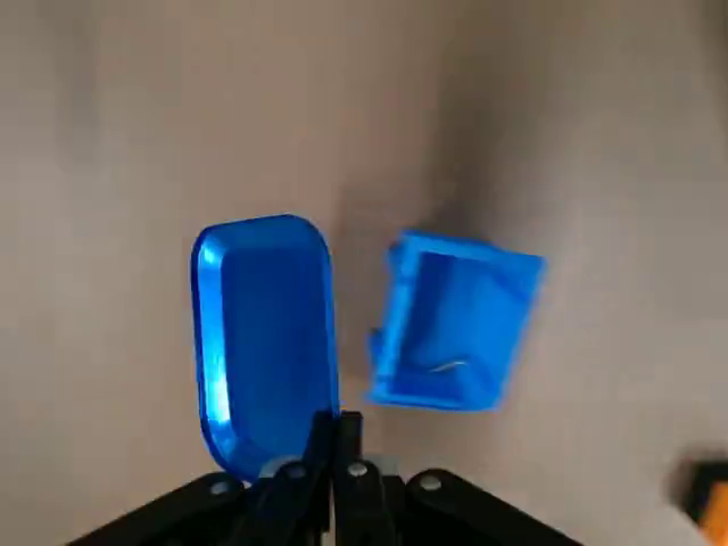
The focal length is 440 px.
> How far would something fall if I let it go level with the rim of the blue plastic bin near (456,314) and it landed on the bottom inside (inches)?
3.0 inches.
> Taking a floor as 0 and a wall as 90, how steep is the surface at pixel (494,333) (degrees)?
90 deg.
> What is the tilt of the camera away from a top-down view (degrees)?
19 deg.
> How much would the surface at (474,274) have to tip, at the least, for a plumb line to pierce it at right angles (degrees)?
0 deg.
